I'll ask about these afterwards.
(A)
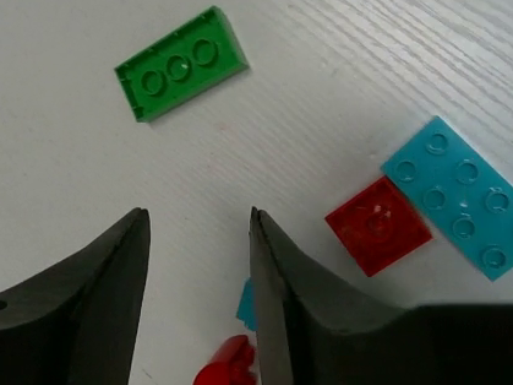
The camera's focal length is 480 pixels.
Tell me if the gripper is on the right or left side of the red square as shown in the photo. Left
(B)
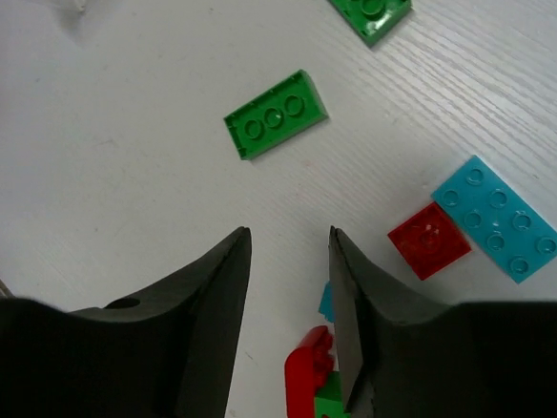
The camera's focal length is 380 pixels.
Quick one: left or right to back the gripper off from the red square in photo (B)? Left
